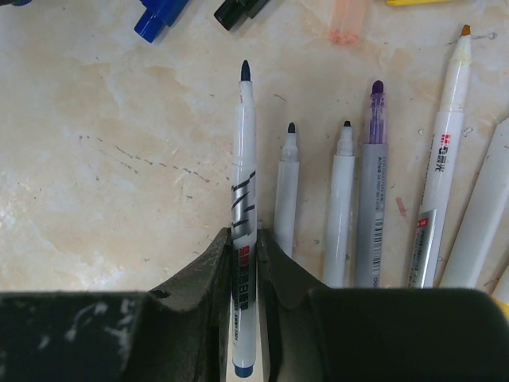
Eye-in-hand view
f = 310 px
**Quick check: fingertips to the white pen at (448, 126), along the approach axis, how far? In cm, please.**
approximately 2.0 cm

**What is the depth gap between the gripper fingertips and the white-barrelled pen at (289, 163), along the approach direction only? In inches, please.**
approximately 0.7 in

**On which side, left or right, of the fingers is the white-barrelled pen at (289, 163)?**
right

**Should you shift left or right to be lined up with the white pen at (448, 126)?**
right

